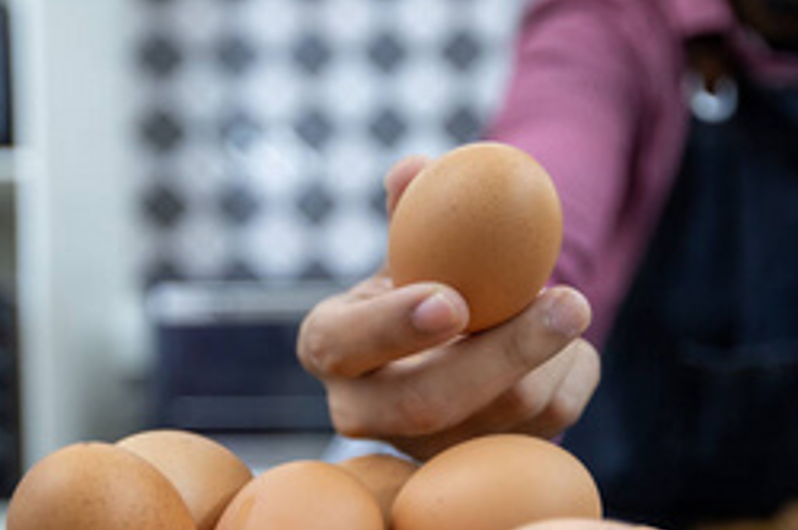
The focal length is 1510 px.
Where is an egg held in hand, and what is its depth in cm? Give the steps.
Location: (480, 228)
Opposite edges: (397, 285), (541, 167)
Size in the image = sqrt((541 - 397)^2 + (285 - 167)^2) = 186 px
Real size: about 5.4 cm
Depth = focal length * real size / size in the image = 1510 * 5.4 / 186 = 43.8 cm
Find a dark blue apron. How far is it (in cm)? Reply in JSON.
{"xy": [770, 295], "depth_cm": 101.6}
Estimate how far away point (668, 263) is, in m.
1.02
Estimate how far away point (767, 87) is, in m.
0.95
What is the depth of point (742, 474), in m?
1.09
